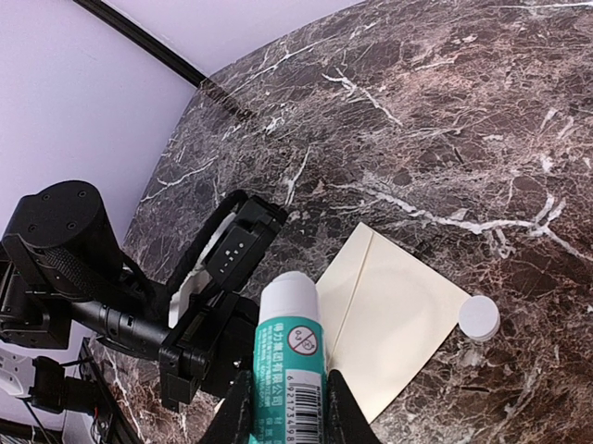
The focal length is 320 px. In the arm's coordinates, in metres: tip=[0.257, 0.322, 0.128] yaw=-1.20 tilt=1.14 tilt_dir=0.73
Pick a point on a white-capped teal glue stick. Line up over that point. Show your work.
White-capped teal glue stick: pixel (289, 355)
Going straight down, the gripper lands at: (288, 383)
Gap right in the picture ≈ 0.008 m
Gap up in the picture ≈ 0.008 m
Picture right, in the arm's axes = (cos(yaw), sin(yaw)) = (cos(-1.20), sin(-1.20)) = (0.362, -0.932)
Picture up, in the arm's axes = (-sin(yaw), cos(yaw)) = (0.932, 0.362)
Move = gap right * picture right + gap up * picture up = 0.008 * (0.362, -0.932) + 0.008 * (0.932, 0.362) = (0.010, -0.005) m
Goal = tip + move = (0.257, 0.322) + (0.010, -0.005) = (0.267, 0.317) m
Length of the move = sqrt(0.010^2 + (-0.005)^2) = 0.011 m
Lined up already (within 0.02 m)? 0.011 < 0.02, so yes
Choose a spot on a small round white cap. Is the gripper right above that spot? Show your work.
Small round white cap: pixel (478, 312)
Going straight down, the gripper lands at: (288, 383)
Gap right in the picture ≈ 0.054 m
Gap up in the picture ≈ 0.032 m
Picture right, in the arm's axes = (cos(yaw), sin(yaw)) = (cos(-1.20), sin(-1.20)) = (0.362, -0.932)
Picture up, in the arm's axes = (-sin(yaw), cos(yaw)) = (0.932, 0.362)
Move = gap right * picture right + gap up * picture up = 0.054 * (0.362, -0.932) + 0.032 * (0.932, 0.362) = (0.049, -0.039) m
Goal = tip + move = (0.257, 0.322) + (0.049, -0.039) = (0.306, 0.283) m
Length of the move = sqrt(0.049^2 + (-0.039)^2) = 0.063 m
Lined up (within 0.02 m)? 0.063 >= 0.02, so no
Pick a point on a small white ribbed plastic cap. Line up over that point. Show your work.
Small white ribbed plastic cap: pixel (291, 295)
Going straight down, the gripper lands at: (288, 383)
Gap right in the picture ≈ 0.004 m
Gap up in the picture ≈ 0.030 m
Picture right, in the arm's axes = (cos(yaw), sin(yaw)) = (cos(-1.20), sin(-1.20)) = (0.362, -0.932)
Picture up, in the arm's axes = (-sin(yaw), cos(yaw)) = (0.932, 0.362)
Move = gap right * picture right + gap up * picture up = 0.004 * (0.362, -0.932) + 0.030 * (0.932, 0.362) = (0.029, 0.007) m
Goal = tip + move = (0.257, 0.322) + (0.029, 0.007) = (0.286, 0.329) m
Length of the move = sqrt(0.029^2 + 0.007^2) = 0.030 m
Lined up already (within 0.02 m)? 0.030 >= 0.02, so no
